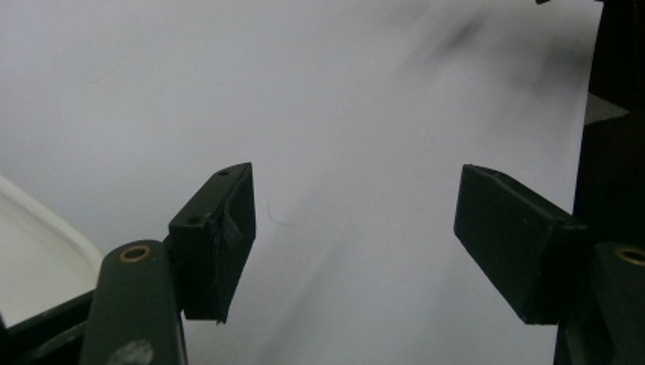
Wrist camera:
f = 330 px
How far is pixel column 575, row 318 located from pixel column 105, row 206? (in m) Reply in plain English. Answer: The 3D distance between pixel column 575, row 318 and pixel column 105, row 206 comes to 0.207 meters.
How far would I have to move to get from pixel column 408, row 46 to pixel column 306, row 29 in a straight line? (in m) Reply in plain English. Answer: A string stretched from pixel column 408, row 46 to pixel column 306, row 29 would measure 0.097 meters.
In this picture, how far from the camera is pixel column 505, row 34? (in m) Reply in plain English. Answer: The distance between the lens and pixel column 505, row 34 is 0.344 meters.
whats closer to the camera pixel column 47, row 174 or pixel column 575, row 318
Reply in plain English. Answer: In the depth comparison of pixel column 47, row 174 and pixel column 575, row 318, the closer one is pixel column 575, row 318.
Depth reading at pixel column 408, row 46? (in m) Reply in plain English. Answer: Looking through the camera, pixel column 408, row 46 is about 0.311 meters away.
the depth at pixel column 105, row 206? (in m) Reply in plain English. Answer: Pixel column 105, row 206 has a depth from the camera of 0.181 meters.
